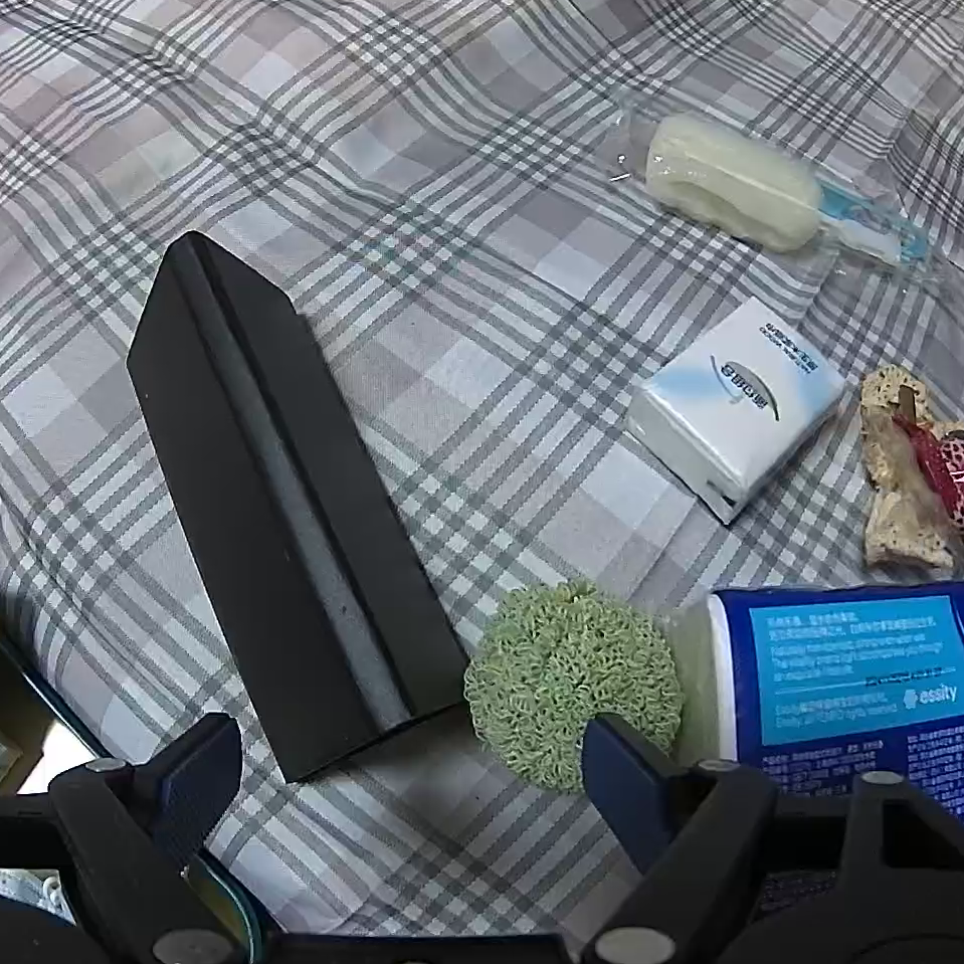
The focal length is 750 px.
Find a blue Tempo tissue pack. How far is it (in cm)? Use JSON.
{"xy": [960, 689], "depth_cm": 17.4}
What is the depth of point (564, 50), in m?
0.348
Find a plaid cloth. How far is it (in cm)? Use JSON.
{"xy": [379, 94], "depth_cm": 32.3}
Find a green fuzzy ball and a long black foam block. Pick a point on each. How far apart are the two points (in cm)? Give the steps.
Green fuzzy ball: at (563, 652), depth ≈ 19.3 cm
Long black foam block: at (346, 648), depth ≈ 18.3 cm
Difference across the image ≈ 5.6 cm
Depth difference = 19.3 − 18.3 = 1.0 cm
Straight-line distance = √(difference across the image² + depth difference²) = √(5.6² + 1.0²) = 5.7 cm
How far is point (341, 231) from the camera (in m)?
0.299
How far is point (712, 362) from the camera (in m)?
0.241
